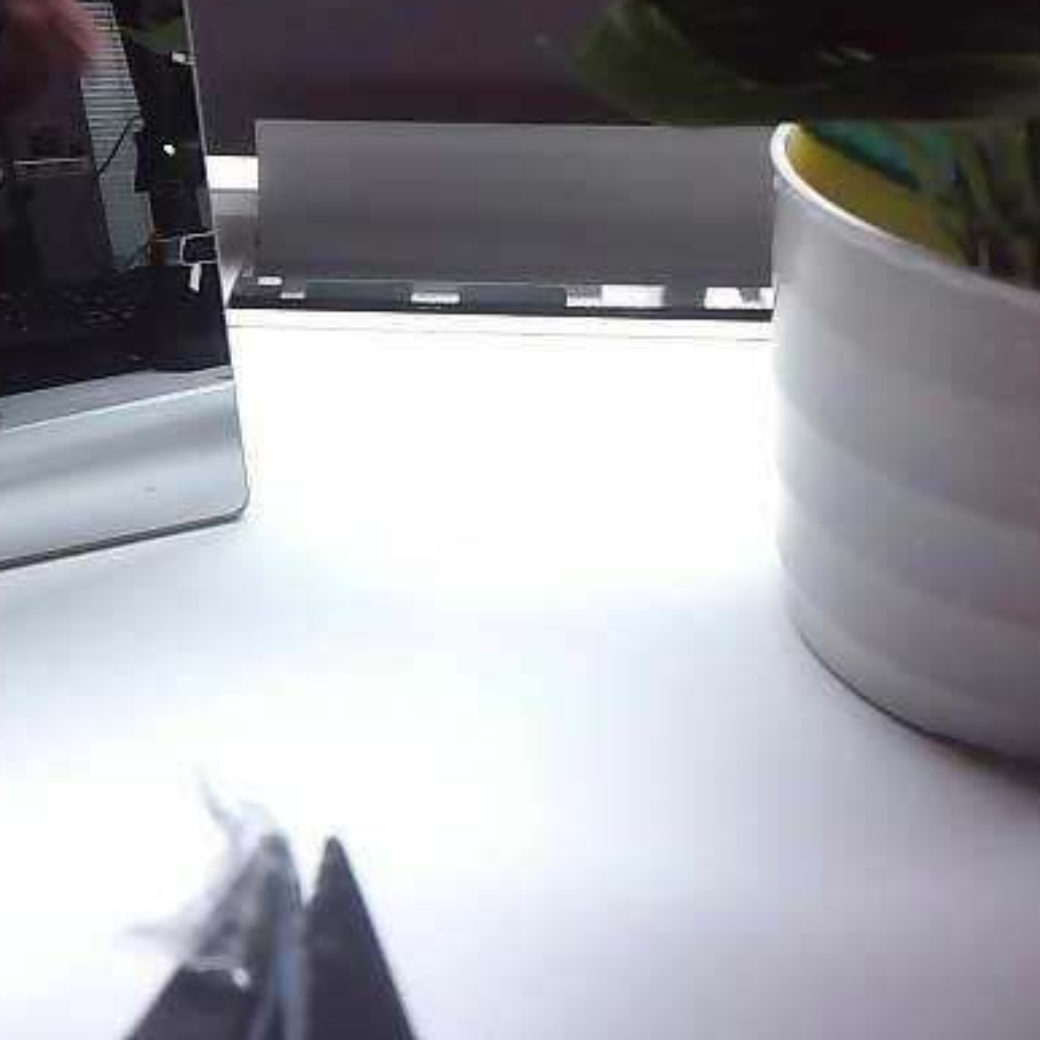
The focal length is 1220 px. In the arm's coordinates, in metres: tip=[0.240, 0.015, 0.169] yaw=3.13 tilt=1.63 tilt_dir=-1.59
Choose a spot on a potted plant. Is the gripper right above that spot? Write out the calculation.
Potted plant: pixel (1011, 60)
Spot straight below the gripper: below the picture
Gap right in the picture ~ 0.100 m
Gap up in the picture ~ 0.120 m
Picture right, in the arm's axes = (cos(yaw), sin(yaw)) = (cos(3.13), sin(3.13)) = (-1.000, 0.012)
Picture up, in the arm's axes = (-sin(yaw), cos(yaw)) = (-0.012, -1.000)
Move = gap right * picture right + gap up * picture up = 0.100 * (-1.000, 0.012) + 0.120 * (-0.012, -1.000) = (-0.101, -0.119) m
New position = tip + move = (0.240, 0.015) + (-0.101, -0.119) = (0.139, -0.104) m
Distance to move = sqrt((-0.101)**2 + (-0.119)**2) = 0.156 m
Lined up (within 0.02 m)? 0.156 >= 0.02, so no
